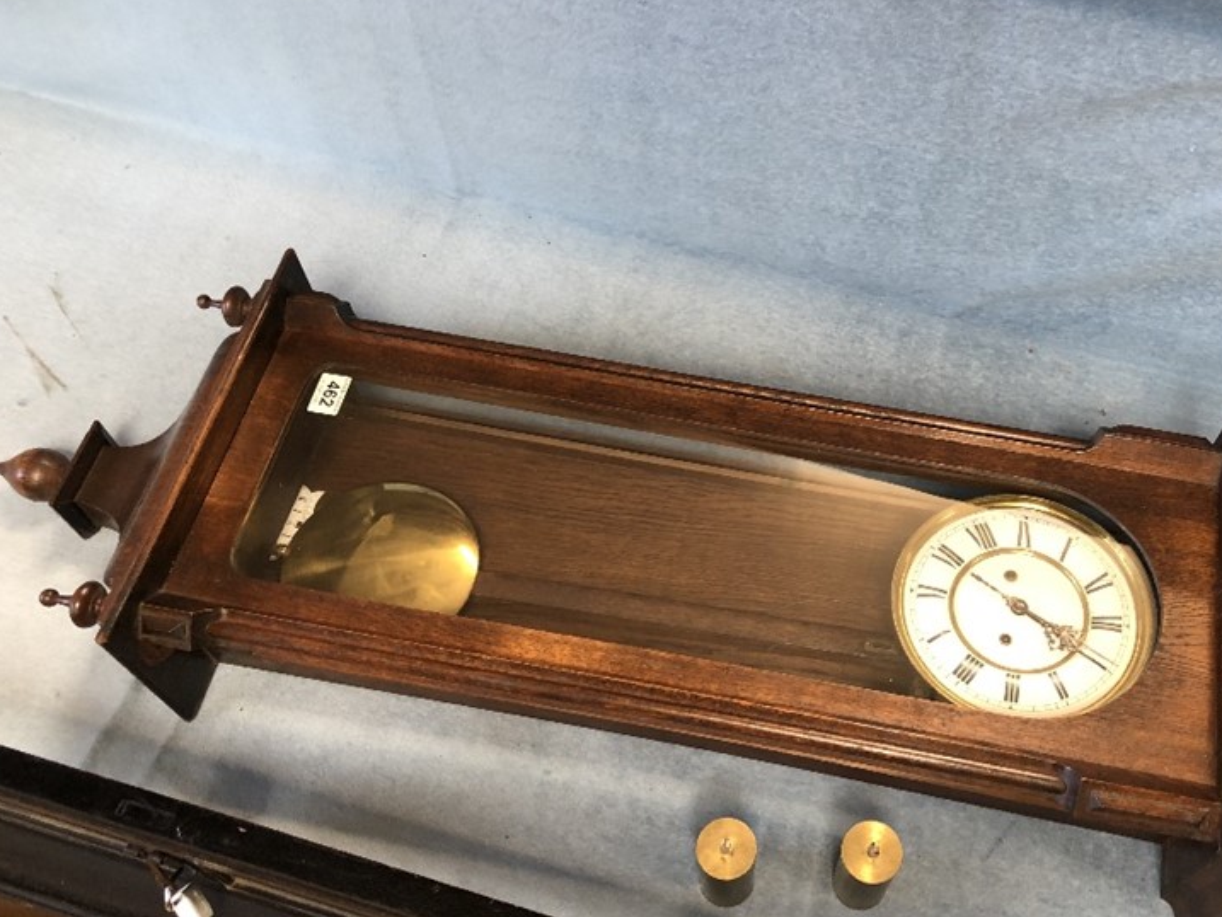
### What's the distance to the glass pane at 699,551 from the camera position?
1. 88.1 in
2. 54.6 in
2

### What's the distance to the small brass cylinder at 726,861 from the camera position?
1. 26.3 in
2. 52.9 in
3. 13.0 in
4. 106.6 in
2

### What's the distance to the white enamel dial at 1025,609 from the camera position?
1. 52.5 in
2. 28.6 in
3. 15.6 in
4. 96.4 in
1

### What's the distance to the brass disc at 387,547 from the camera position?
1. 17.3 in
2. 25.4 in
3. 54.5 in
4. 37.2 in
3

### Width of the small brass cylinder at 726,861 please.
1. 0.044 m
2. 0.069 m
1

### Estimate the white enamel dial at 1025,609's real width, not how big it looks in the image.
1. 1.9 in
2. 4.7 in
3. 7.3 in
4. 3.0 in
3

